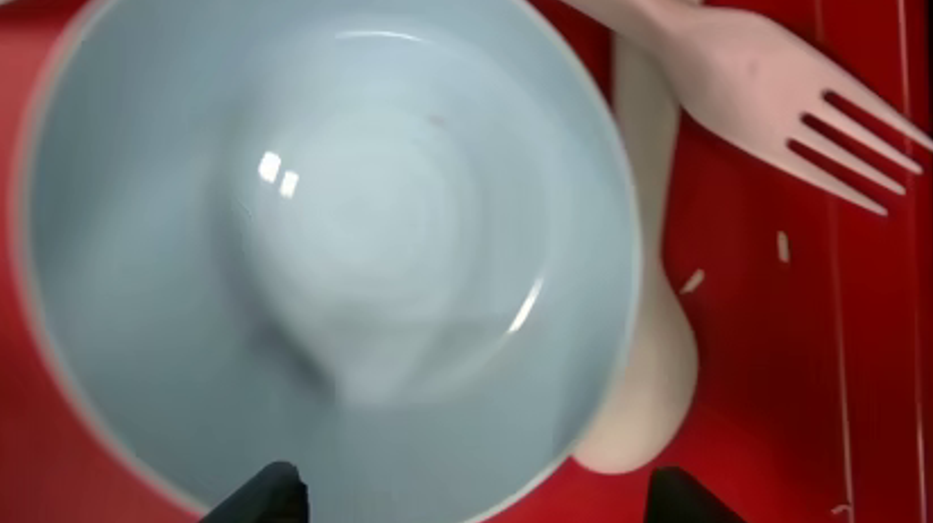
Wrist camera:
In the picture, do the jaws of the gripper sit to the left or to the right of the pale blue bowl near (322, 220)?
Right.
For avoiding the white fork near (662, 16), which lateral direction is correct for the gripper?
Left.
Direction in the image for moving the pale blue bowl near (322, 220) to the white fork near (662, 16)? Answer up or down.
Up.
